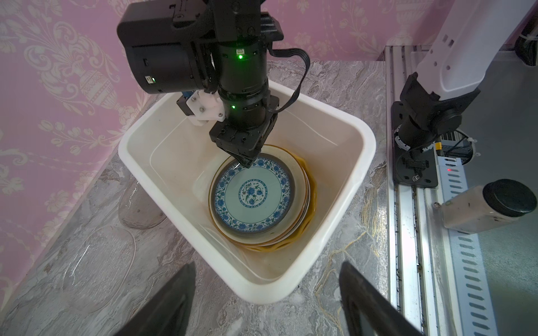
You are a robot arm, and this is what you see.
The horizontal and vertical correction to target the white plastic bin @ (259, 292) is 0.7 centimetres to the left and 8.4 centimetres down.
